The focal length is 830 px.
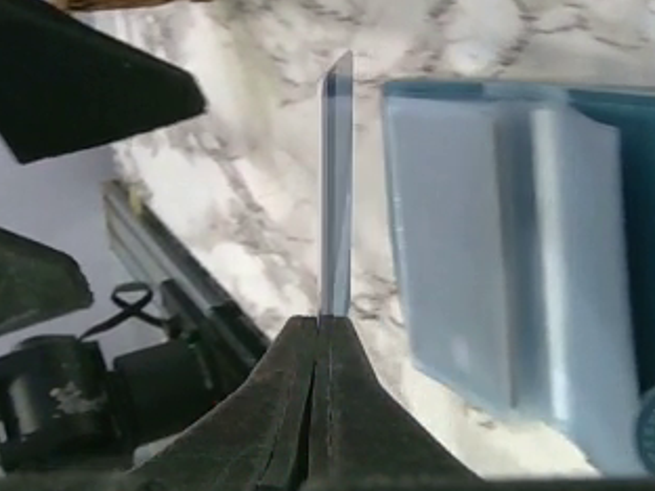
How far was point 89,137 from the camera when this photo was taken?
27.2 centimetres

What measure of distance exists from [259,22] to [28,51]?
0.145 metres

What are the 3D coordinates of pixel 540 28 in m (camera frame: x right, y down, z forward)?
(0.057, -0.058, 0.217)

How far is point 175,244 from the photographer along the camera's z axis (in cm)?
62.1

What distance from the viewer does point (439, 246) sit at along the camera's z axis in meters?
0.255

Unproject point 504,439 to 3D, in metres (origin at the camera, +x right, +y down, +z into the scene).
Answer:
(0.060, 0.066, 0.280)

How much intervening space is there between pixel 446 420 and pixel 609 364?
0.385 feet

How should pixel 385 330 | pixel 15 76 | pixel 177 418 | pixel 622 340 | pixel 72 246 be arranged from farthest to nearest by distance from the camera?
pixel 72 246, pixel 177 418, pixel 385 330, pixel 15 76, pixel 622 340

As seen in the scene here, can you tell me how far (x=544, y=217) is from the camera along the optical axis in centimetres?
22.0

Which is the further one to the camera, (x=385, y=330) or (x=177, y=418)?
(x=177, y=418)

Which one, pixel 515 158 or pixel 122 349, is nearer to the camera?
pixel 515 158

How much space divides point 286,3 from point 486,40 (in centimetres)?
13.7

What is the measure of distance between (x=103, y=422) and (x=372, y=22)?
0.324 m

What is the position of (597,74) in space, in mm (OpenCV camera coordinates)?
(68, -43, 203)

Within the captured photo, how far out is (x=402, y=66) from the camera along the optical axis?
0.283 m

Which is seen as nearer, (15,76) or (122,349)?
(15,76)

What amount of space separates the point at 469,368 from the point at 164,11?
1.125 feet

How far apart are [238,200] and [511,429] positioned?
0.238 m

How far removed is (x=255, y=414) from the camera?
0.313 ft

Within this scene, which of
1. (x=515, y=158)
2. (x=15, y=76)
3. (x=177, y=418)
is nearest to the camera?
(x=515, y=158)

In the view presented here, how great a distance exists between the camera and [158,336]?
0.636m

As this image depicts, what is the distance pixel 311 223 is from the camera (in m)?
0.382

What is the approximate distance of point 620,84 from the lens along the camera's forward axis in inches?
7.73
